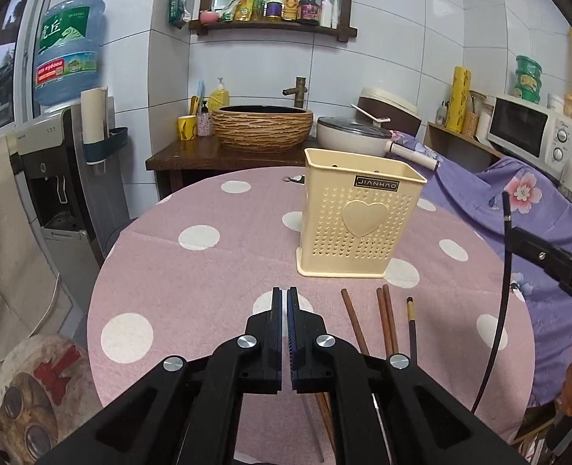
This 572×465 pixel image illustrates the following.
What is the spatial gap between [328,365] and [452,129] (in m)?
1.314

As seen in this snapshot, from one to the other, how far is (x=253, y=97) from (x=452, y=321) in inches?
44.73

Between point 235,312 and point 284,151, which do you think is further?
point 284,151

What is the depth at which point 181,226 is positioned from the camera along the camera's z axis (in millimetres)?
389

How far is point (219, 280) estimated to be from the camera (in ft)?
0.978

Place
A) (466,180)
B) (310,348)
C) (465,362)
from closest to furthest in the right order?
(310,348) → (465,362) → (466,180)

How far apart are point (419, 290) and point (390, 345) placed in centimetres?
11.9

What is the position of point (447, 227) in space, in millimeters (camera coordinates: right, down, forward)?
(377, -11, 466)

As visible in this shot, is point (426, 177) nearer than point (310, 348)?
No

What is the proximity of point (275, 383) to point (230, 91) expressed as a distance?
1.189 m

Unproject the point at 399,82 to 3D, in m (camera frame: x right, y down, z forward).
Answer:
(0.590, -0.771, 0.950)

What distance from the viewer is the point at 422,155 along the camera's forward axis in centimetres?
67.4

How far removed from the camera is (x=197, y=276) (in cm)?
29.9

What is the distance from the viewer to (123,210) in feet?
2.701

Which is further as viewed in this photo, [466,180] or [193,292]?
[466,180]

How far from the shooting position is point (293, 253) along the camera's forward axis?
35.8 centimetres

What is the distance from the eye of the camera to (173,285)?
27.9 centimetres

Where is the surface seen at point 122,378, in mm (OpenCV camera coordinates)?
(-163, 147, 163)

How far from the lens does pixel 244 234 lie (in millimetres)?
384

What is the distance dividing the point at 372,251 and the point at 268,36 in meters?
1.090

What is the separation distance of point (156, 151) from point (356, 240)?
0.816 meters

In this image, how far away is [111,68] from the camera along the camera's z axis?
0.526 meters

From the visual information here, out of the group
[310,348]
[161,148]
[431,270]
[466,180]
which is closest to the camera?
[310,348]
